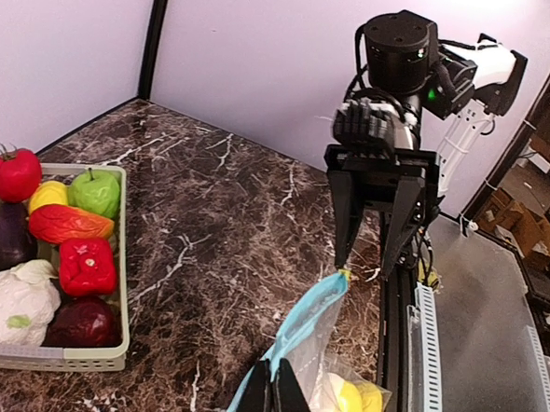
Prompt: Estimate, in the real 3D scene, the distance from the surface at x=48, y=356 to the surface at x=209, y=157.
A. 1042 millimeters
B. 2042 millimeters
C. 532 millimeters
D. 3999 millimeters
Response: C

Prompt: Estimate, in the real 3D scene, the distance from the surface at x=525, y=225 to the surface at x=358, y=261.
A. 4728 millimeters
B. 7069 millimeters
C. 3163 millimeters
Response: C

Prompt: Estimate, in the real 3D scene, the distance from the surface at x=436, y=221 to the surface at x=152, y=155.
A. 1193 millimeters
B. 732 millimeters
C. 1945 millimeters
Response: B

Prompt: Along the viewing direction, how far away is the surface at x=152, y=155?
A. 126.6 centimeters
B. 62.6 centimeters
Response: B

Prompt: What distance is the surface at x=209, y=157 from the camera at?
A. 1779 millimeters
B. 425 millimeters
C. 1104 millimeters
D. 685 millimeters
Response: D

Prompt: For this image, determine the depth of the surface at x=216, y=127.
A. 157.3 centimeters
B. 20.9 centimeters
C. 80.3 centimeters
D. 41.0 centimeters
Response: C

